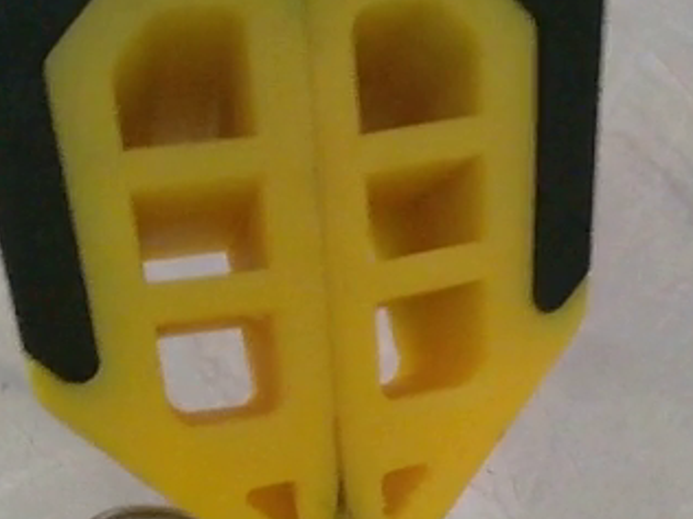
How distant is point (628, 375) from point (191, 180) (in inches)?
12.18

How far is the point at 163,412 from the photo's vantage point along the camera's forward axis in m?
0.071

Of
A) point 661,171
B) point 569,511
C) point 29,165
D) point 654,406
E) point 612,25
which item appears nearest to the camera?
point 29,165

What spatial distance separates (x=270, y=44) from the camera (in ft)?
0.217

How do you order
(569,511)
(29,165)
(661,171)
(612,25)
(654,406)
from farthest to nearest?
(612,25) → (661,171) → (654,406) → (569,511) → (29,165)

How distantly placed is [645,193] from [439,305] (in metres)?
0.344

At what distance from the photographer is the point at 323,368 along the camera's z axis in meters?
0.074

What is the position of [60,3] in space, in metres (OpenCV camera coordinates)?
(-0.020, -0.018, 0.062)

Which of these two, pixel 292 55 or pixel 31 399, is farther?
pixel 31 399

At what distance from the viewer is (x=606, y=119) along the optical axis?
0.421 meters

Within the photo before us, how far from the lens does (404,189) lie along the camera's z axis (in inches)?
2.95

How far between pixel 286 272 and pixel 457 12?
2.5cm

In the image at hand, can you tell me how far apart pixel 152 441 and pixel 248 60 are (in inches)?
1.26

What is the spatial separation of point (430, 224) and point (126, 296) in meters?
0.028

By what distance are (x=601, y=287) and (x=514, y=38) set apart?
31.3 cm

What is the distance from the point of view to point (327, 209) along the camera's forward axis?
2.77 inches

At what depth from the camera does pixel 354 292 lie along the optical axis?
0.240 feet

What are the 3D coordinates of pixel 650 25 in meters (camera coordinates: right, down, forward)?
(0.158, -0.121, 0.462)

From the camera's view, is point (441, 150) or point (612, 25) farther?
point (612, 25)

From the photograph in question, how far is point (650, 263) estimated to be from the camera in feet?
1.235

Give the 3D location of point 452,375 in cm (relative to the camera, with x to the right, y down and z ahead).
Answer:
(1.0, 1.1, 8.0)

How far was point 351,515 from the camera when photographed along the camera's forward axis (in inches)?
3.10

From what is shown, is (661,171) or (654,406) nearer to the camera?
(654,406)
